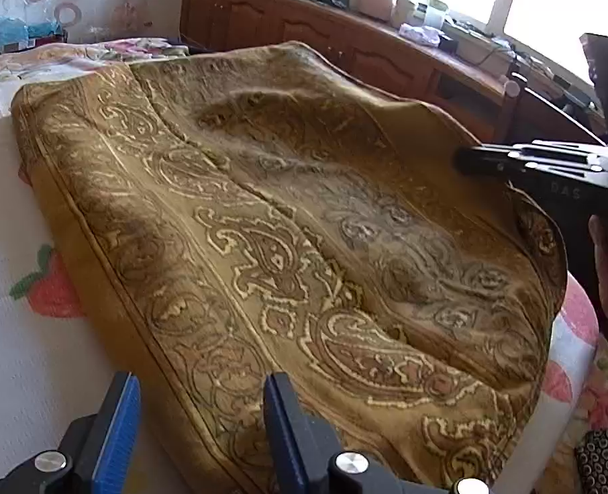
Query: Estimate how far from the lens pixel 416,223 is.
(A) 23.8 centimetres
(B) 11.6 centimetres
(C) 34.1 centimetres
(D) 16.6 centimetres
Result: A
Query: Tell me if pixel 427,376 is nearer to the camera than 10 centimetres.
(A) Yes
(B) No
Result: B
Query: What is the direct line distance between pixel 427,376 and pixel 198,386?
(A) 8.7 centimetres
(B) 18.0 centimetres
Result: A
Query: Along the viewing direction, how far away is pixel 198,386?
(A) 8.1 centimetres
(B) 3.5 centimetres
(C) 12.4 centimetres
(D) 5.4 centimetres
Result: C
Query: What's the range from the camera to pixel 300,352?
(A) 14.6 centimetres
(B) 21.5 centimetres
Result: A
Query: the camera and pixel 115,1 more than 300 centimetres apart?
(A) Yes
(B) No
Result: B
